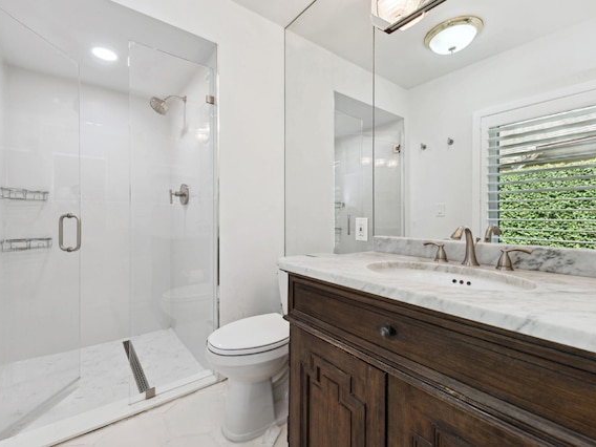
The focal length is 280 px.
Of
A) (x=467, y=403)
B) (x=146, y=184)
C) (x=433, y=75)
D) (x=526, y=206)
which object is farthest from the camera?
(x=146, y=184)

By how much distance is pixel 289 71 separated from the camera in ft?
6.76

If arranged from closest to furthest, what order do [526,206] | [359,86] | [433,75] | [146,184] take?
[526,206], [433,75], [359,86], [146,184]

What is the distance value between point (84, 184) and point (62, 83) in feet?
2.45

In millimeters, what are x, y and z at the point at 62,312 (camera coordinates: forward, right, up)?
(1858, -1616, -606)

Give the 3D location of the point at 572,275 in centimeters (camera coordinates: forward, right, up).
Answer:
(94, 88, -17)

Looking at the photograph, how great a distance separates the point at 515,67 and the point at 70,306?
2.79m

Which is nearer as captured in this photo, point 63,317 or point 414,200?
point 414,200

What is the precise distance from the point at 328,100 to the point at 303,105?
0.19 m

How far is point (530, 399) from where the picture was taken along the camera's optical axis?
500 mm

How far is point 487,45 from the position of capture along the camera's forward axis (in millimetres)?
1152

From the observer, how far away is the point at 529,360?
502 millimetres

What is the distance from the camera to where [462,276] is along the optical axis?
1037 millimetres

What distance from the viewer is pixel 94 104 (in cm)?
228

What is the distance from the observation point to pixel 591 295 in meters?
0.67

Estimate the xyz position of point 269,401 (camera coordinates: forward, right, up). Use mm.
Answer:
(1401, -148, -890)

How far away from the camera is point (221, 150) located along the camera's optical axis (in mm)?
1773

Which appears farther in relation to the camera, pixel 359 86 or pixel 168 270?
pixel 168 270

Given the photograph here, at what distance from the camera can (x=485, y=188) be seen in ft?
3.92

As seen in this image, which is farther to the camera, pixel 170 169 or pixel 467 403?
pixel 170 169

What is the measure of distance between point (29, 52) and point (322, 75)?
1.83 meters

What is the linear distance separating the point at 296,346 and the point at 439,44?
146 cm

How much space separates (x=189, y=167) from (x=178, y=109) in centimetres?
44
